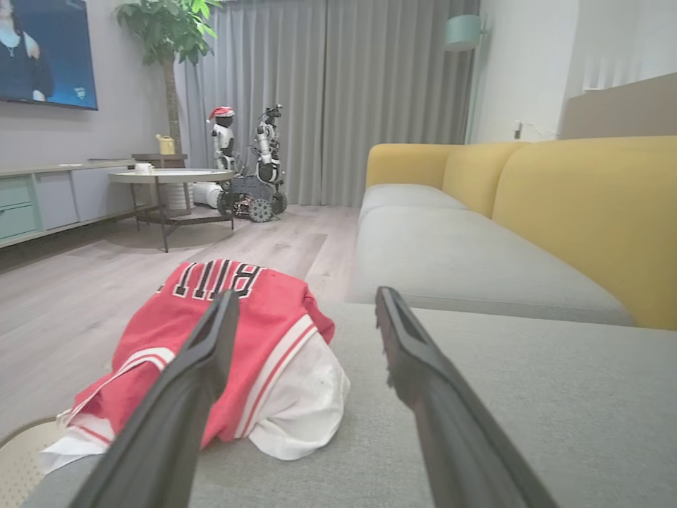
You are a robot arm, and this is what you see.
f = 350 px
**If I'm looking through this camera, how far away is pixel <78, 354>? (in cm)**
Approximately 99.6 cm.

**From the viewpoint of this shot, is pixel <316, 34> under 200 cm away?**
no

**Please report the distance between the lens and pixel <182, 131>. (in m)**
It's about 3.713 m away.

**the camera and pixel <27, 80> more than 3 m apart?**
no

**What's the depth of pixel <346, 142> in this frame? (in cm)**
Roughly 377.5 cm.

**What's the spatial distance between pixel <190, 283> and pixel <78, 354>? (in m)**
approx 0.984 m

